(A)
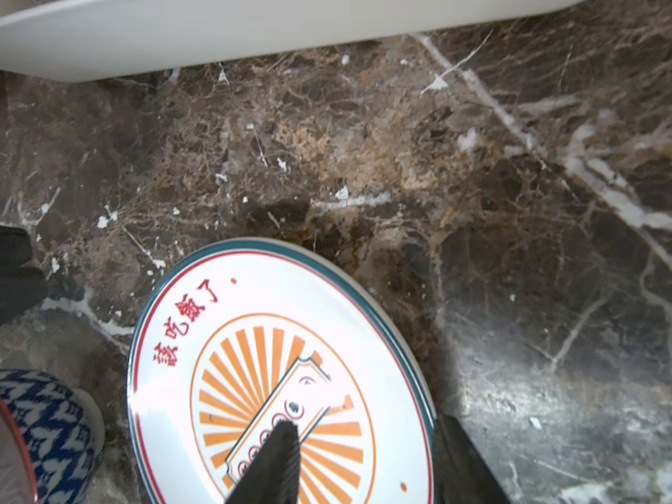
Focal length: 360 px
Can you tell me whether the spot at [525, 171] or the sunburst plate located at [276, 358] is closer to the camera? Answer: the spot at [525, 171]
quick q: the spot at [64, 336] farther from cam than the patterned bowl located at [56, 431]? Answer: yes
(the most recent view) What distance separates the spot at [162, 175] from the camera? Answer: 0.227m
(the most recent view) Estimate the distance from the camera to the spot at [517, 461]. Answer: 0.152m
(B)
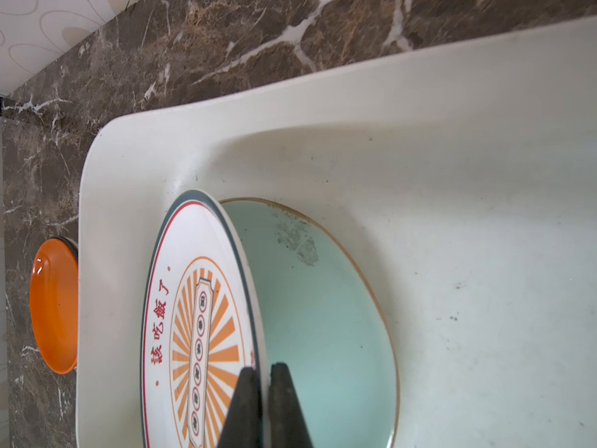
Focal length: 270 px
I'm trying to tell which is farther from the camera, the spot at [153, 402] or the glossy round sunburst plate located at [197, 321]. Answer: the spot at [153, 402]
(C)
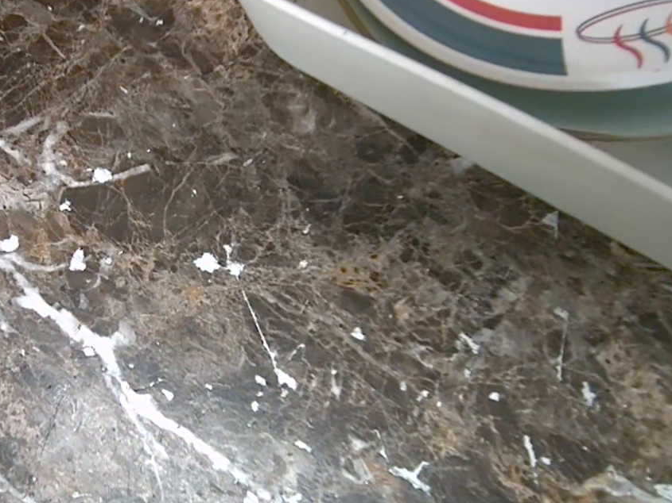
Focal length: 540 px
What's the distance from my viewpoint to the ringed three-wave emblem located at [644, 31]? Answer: 0.196m
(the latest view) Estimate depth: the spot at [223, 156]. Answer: 0.228m
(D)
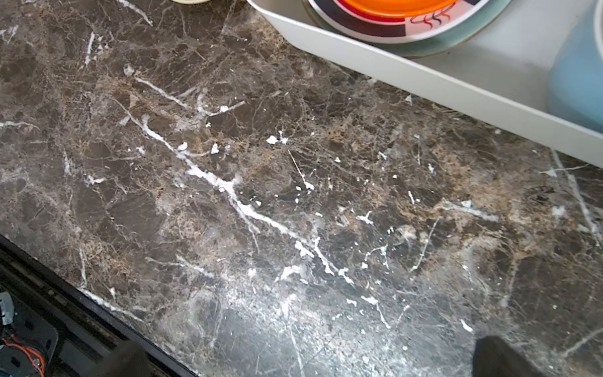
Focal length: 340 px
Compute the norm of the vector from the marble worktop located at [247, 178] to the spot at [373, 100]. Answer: 0.137m
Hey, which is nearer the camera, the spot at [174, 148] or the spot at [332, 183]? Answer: the spot at [332, 183]
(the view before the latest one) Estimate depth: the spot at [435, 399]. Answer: 0.224m
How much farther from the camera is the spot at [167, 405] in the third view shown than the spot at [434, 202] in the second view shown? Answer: 0.074m
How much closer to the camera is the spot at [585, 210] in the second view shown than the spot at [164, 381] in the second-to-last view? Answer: 0.097m
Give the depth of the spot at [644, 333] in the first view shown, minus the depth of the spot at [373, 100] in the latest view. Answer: -0.168m
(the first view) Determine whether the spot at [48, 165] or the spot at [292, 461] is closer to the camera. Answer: the spot at [292, 461]
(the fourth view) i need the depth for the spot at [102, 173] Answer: 0.391m
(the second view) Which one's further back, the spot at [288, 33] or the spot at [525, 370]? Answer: the spot at [288, 33]
